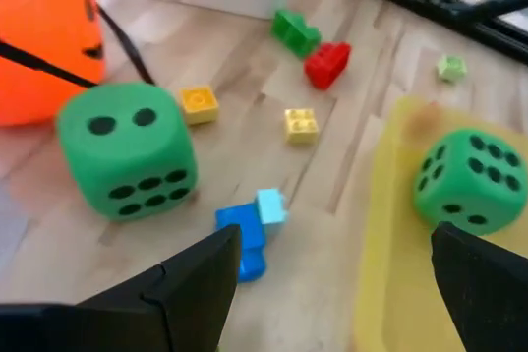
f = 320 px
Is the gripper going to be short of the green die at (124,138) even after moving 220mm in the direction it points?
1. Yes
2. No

2.

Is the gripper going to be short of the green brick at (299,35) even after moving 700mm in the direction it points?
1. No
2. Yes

1.

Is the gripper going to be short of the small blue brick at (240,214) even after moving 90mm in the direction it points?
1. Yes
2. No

1.

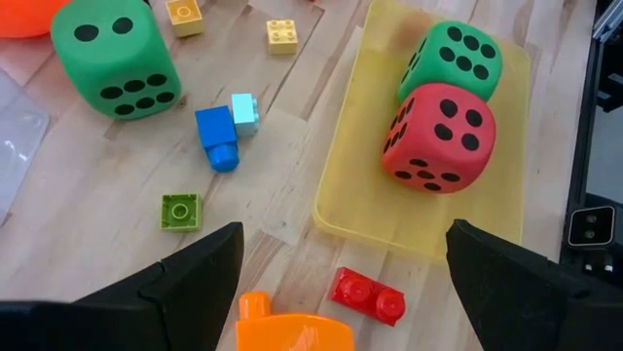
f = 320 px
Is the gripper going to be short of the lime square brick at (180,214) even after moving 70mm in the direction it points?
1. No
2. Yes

2.

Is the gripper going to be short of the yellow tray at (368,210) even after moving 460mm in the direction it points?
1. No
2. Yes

1.

